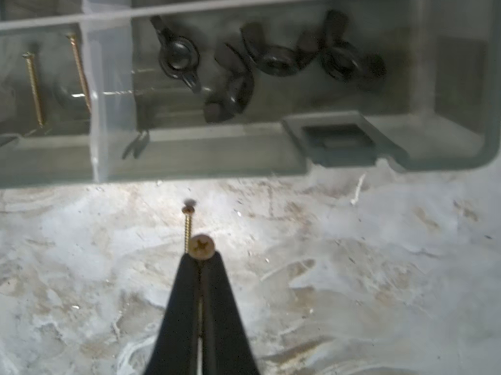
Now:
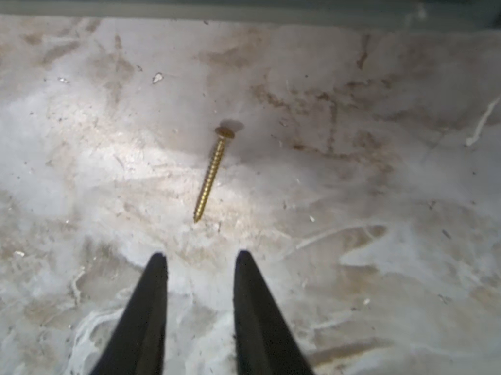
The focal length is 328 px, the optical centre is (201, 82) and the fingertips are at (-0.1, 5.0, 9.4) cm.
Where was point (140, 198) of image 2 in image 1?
[155, 259]
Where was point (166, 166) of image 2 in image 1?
[170, 236]
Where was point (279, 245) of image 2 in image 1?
[249, 280]
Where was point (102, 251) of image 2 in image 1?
[132, 298]
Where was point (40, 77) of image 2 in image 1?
[84, 188]
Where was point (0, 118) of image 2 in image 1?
[59, 217]
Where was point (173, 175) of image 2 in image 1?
[175, 241]
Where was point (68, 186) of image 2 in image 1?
[106, 257]
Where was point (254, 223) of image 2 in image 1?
[231, 267]
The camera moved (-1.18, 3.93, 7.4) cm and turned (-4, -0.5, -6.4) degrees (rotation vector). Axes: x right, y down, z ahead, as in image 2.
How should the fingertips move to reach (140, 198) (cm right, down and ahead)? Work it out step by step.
Same point in image 1: (155, 259)
Lens distortion: small, but non-square pixels can throw off triangulation
Depth by eye ≈ 13.1 cm
Right of the camera ≈ -2.4 cm
Down from the camera ≈ 4.3 cm
Offset = (right, down, depth) − fingertips = (-2.4, 4.3, 13.1) − (-0.1, 5.0, 9.4) = (-2.3, -0.7, 3.7) cm
Between the fingers? no
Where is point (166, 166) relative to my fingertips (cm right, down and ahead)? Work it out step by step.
Same point in image 1: (170, 236)
Lens distortion: small, but non-square pixels can throw off triangulation
Depth by eye ≈ 12.6 cm
Right of the camera ≈ -1.4 cm
Down from the camera ≈ 3.0 cm
Offset = (right, down, depth) − fingertips = (-1.4, 3.0, 12.6) − (-0.1, 5.0, 9.4) = (-1.3, -2.0, 3.2) cm
Between the fingers? no
